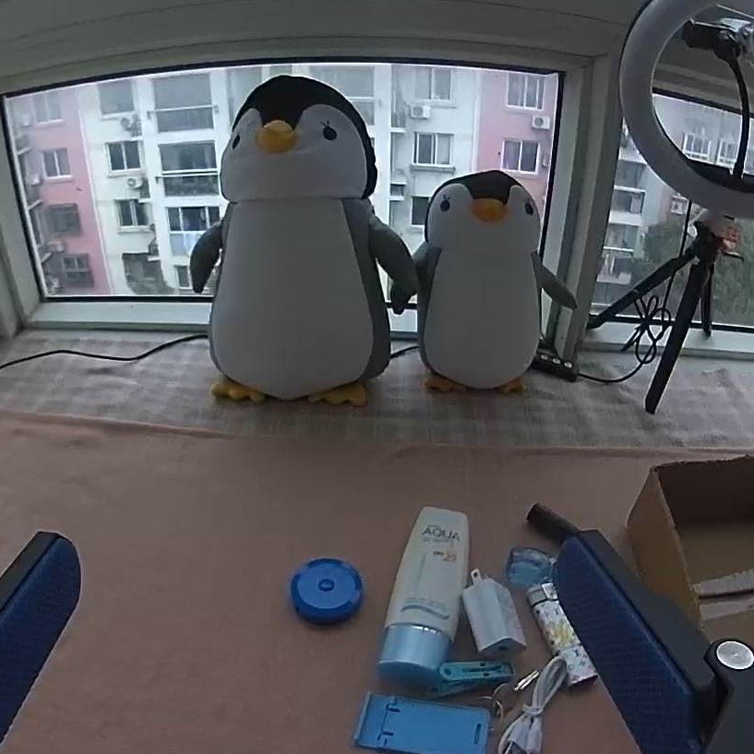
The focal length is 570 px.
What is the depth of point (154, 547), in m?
0.404
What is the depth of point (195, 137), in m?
0.569
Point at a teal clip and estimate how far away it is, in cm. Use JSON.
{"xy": [460, 675], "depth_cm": 29.0}
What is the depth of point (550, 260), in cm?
57.5
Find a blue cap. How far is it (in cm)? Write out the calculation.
Position in the image: (322, 587)
Edges: (289, 590), (362, 590)
Span in pixels = 362 - 289 = 73 px
Real span ≈ 4.8 cm
Distance = focal length * real span / span in pixels = 570 * 4.8 / 73 = 37.5 cm
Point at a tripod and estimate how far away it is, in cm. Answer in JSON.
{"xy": [707, 245], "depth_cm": 46.5}
